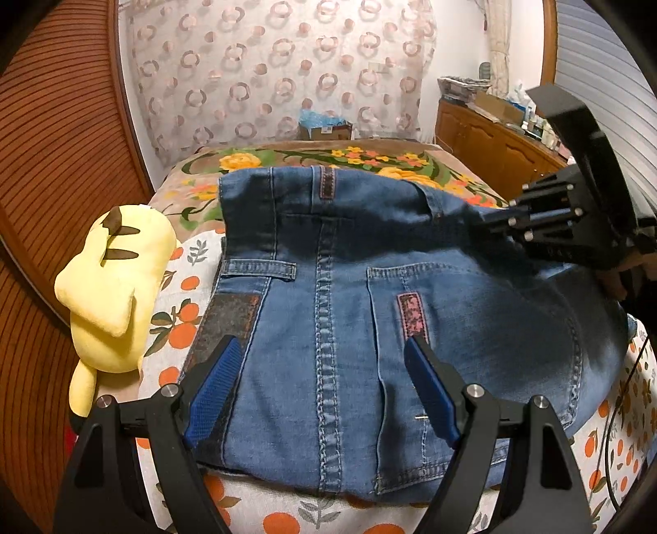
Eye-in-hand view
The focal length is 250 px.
Q: Do you think pixel (492,144) or pixel (360,133) is closer to the camera?
1. pixel (360,133)
2. pixel (492,144)
A: 2
Q: How far does the camera sit from pixel (422,212)?
1. 10 centimetres
2. 18 centimetres
A: 2
Q: Let me know whether pixel (491,89) is farther from the camera than 70 centimetres.
1. No
2. Yes
A: 2
